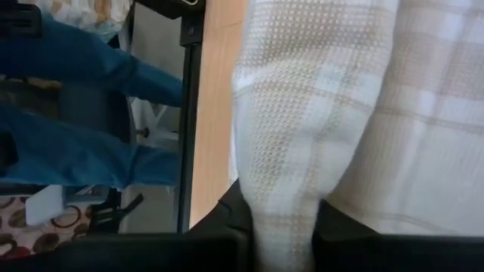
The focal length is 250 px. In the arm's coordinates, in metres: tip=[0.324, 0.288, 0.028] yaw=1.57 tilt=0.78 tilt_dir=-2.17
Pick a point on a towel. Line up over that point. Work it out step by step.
Towel: at (283, 219)
Going straight down, the gripper lands at: (293, 174)
Error right in the image ≈ 0.027 m (as if seen from straight overhead; perspective puts the point's pixel left of the landing spot)
Error up in the image ≈ -0.006 m
Image right, in the arm's axes = (cos(yaw), sin(yaw)) = (cos(1.57), sin(1.57)) = (0.001, 1.000)
Image up, in the arm's axes = (-sin(yaw), cos(yaw)) = (-1.000, 0.001)
Move = error right × image right + error up × image up = 0.027 × (0.001, 1.000) + (-0.006) × (-1.000, 0.001) = (0.006, 0.027) m
New position = tip + move = (0.324, 0.288) + (0.006, 0.027) = (0.330, 0.315) m
Distance to move = √(0.006² + 0.027²) = 0.028 m
Lined up to begin with (within 0.02 m)? 0.028 ≥ 0.02, so no
